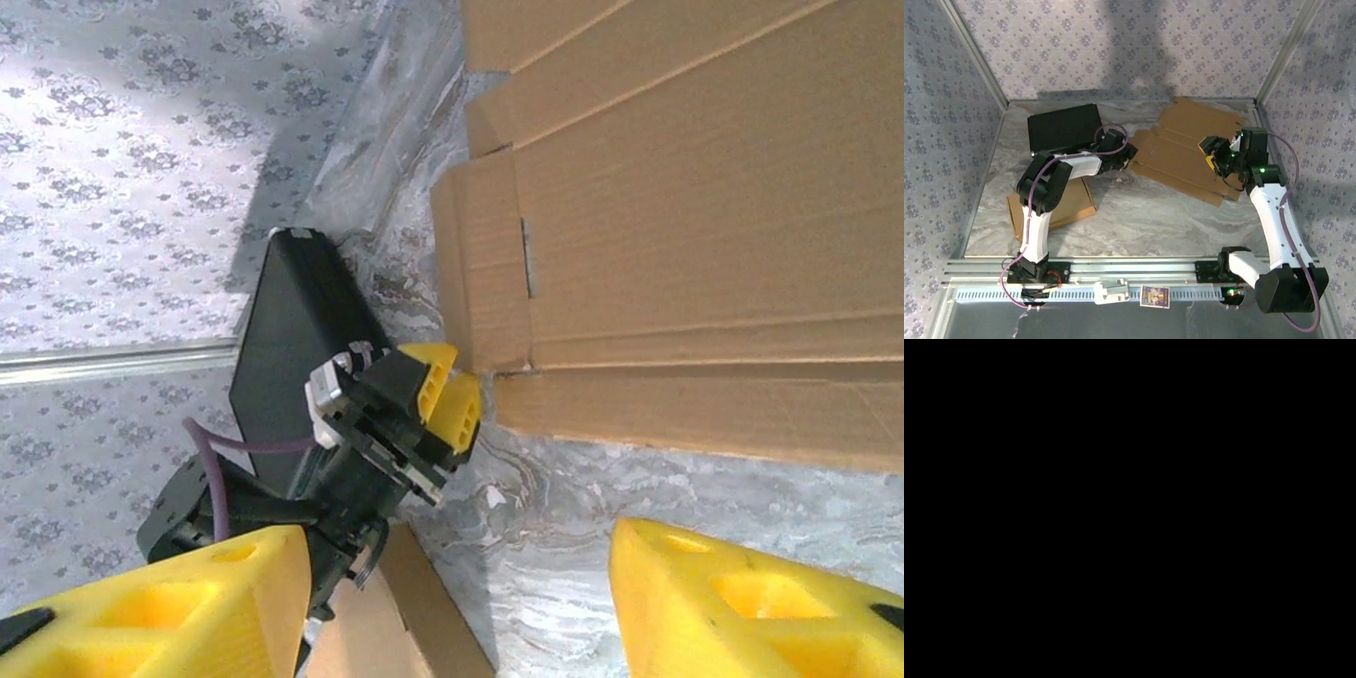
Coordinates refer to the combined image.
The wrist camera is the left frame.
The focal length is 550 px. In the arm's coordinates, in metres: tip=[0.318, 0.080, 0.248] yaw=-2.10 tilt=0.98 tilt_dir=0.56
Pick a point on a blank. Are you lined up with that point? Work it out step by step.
Blank: at (707, 213)
Going straight down, the gripper lands at: (893, 399)
Offset right in the image ≈ -0.080 m
Offset up in the image ≈ 0.091 m
Image right, in the arm's axes = (cos(yaw), sin(yaw)) = (cos(-2.10), sin(-2.10)) = (-0.505, -0.863)
Image up, in the arm's axes = (-sin(yaw), cos(yaw)) = (0.863, -0.505)
Move = offset right × image right + offset up × image up = -0.080 × (-0.505, -0.863) + 0.091 × (0.863, -0.505) = (0.119, 0.023) m
Goal = tip + move = (0.318, 0.080) + (0.119, 0.023) = (0.437, 0.103) m
Distance to move = √(0.119² + 0.023²) = 0.121 m
Lined up (within 0.02 m)? 0.121 ≥ 0.02, so no
